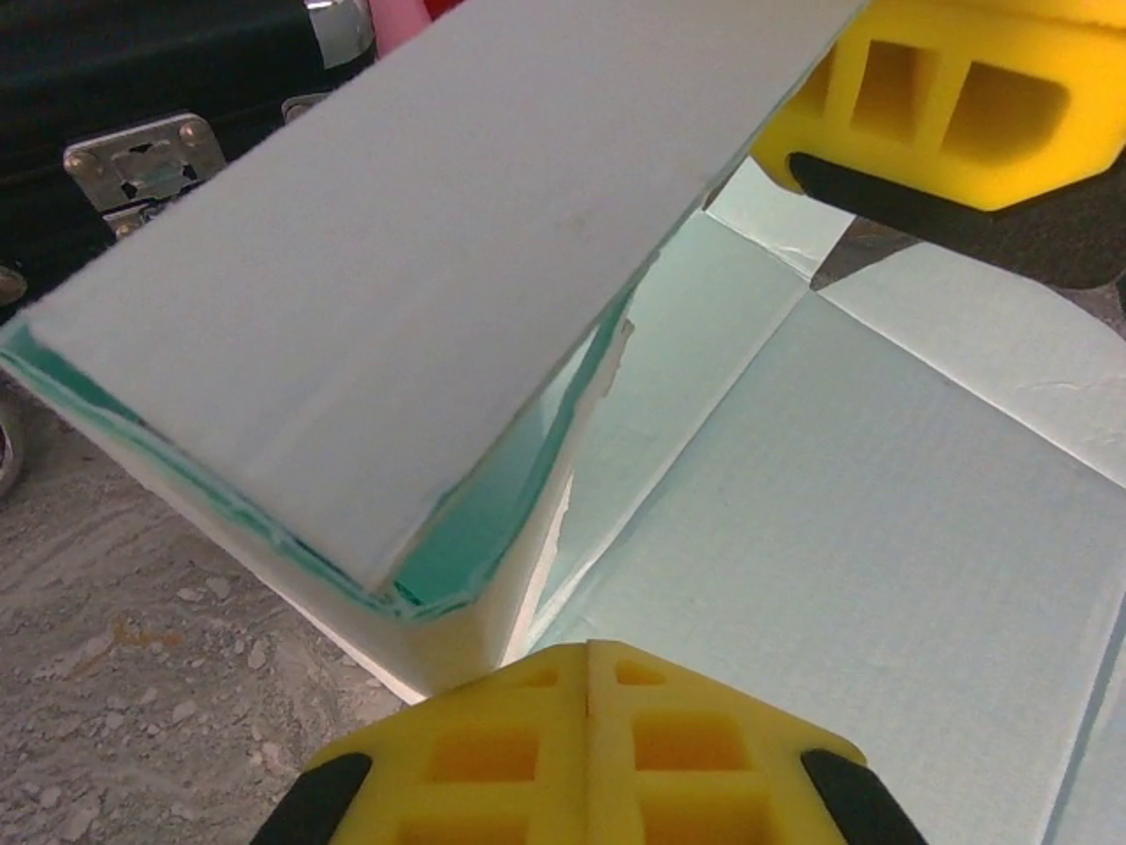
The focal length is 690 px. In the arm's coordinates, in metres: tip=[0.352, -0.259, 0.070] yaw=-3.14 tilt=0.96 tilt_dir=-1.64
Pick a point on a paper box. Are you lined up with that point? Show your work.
Paper box: at (882, 527)
Spot straight below the gripper: (554, 723)
Gap right in the image ~ 0.077 m
Gap up in the image ~ 0.044 m
Image right, in the arm's axes = (cos(yaw), sin(yaw)) = (cos(-3.14), sin(-3.14)) = (-1.000, -0.002)
Image up, in the arm's axes = (-sin(yaw), cos(yaw)) = (0.002, -1.000)
Move = gap right * image right + gap up * image up = 0.077 * (-1.000, -0.002) + 0.044 * (0.002, -1.000) = (-0.077, -0.044) m
Target = tip + move = (0.352, -0.259) + (-0.077, -0.044) = (0.275, -0.303) m
Distance to move = sqrt((-0.077)**2 + (-0.044)**2) = 0.089 m
Lined up (within 0.02 m)? 0.089 >= 0.02, so no
